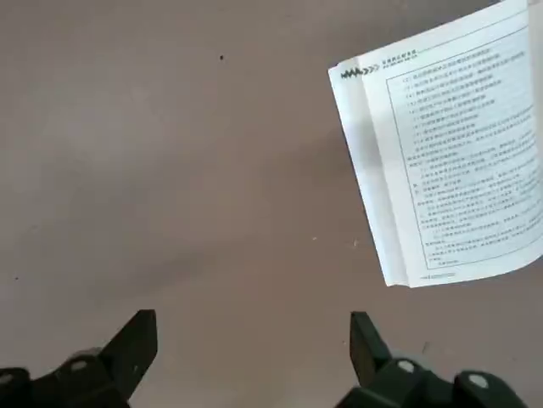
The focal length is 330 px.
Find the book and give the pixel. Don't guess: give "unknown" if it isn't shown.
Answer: (x=450, y=161)
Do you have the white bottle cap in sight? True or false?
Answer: false
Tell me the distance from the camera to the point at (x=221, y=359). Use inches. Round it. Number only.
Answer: 16
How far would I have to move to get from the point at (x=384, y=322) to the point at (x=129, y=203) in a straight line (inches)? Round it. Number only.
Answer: 12
